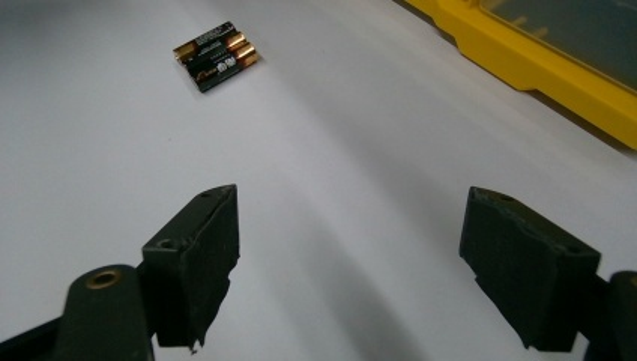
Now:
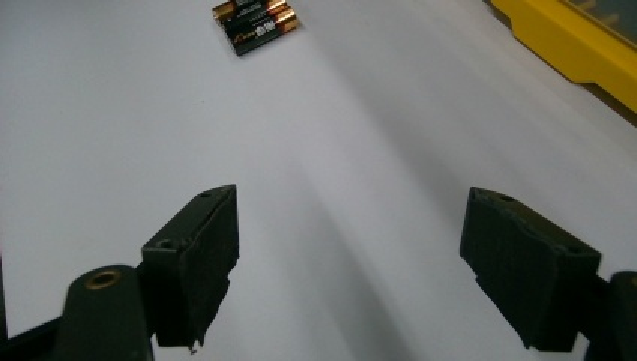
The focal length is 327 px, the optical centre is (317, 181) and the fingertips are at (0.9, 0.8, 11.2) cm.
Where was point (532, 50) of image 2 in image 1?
[478, 64]
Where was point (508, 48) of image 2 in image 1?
[456, 64]
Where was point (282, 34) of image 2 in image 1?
[243, 69]
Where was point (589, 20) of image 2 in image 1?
[523, 34]
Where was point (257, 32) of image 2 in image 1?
[219, 68]
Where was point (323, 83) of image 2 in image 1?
[287, 111]
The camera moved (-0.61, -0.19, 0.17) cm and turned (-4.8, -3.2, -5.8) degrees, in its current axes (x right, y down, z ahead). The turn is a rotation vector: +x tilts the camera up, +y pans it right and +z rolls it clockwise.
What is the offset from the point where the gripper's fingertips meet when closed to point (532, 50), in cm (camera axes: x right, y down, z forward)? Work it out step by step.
Match in image 1: (478, 64)
Lens distortion: small, but the shift is too small to rely on once the turn is undone
Estimated depth ≈ 20.3 cm
Right of the camera ≈ 13.5 cm
Down from the camera ≈ -8.2 cm
Offset = (right, down, depth) - fingertips = (13.5, -8.2, 20.3) - (0.9, 0.8, 11.2) = (12.6, -9.0, 9.1) cm
Would closing now pinch that exact spot? no
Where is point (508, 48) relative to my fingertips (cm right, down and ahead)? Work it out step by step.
Match in image 1: (456, 64)
Lens distortion: small
With the camera's turn undone = (456, 64) rotated by (4.8, 3.2, 5.8) degrees = (497, 45)
Shift in x = 497 - 508 = -11 px
Pixels from centre = 497 - 317 = 180 px
Depth = (focal length × move right - pixels from centre × move ahead) / shift = (327 × (-0.61) - 180 × 0.17) / (-11) = (-199.47 - 30.6) / (-11) = -230.07 / (-11) = 20.9 cm
Right of the camera = (x - centre x) × depth / focal length = (508 - 317) × 20.9 / 327 = 12.2 cm
Down from the camera = (y - centre y) × depth / focal length = (48 - 181) × 20.9 / 327 = -8.5 cm
Offset = (right, down, depth) - fingertips = (12.2, -8.5, 20.9) - (0.9, 0.8, 11.2) = (11.3, -9.3, 9.7) cm
Would closing now pinch that exact spot? no
